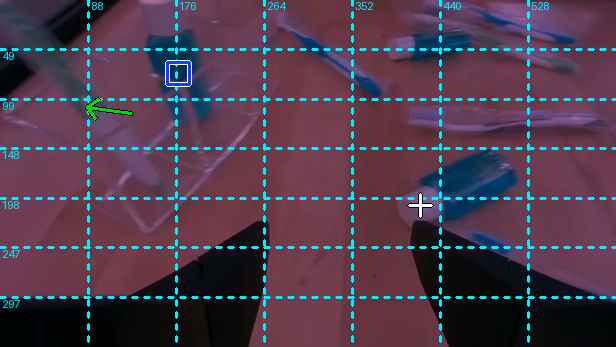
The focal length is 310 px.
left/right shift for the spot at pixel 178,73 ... left 4.1 in
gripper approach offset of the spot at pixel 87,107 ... 3.0 in
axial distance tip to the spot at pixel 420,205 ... 3.2 in
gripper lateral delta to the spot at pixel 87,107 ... left 5.3 in
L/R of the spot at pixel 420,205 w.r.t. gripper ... right
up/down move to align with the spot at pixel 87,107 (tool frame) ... up 1.3 in
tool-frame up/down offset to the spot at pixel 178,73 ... up 1.9 in
